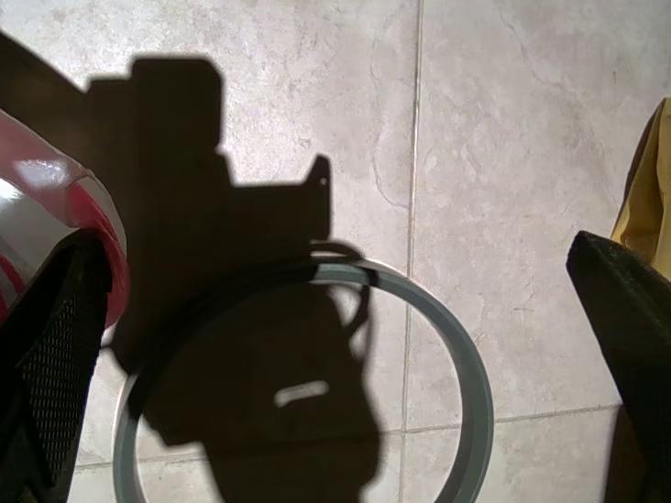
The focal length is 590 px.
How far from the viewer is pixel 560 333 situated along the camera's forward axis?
0.43 m

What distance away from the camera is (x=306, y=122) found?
352 millimetres

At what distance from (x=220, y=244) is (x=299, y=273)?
5.2cm

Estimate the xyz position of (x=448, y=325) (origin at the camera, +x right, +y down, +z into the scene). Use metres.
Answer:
(0.075, 0.050, 0.398)

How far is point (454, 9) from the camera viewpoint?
1.192 ft

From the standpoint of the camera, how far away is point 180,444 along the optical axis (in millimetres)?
367

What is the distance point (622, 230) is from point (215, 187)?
28.6 cm

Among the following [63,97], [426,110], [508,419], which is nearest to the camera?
[63,97]

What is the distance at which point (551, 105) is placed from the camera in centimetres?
39.6

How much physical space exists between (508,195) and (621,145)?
92 millimetres

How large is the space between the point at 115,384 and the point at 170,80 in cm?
18.4

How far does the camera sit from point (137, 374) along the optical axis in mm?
347

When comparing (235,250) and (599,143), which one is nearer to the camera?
(235,250)

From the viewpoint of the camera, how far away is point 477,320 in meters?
0.41

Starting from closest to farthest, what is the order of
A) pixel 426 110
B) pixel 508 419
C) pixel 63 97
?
pixel 63 97 → pixel 426 110 → pixel 508 419

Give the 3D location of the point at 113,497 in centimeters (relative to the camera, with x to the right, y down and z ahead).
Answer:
(-14.3, 15.8, 36.2)

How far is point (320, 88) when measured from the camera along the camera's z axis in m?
0.35

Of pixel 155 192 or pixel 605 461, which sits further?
pixel 605 461

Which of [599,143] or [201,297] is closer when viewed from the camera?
[201,297]

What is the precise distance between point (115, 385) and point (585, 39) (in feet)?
1.22

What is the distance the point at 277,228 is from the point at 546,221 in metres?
0.19

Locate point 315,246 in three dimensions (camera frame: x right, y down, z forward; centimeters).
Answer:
(-1.3, -0.3, 36.9)

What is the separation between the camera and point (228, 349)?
0.36m
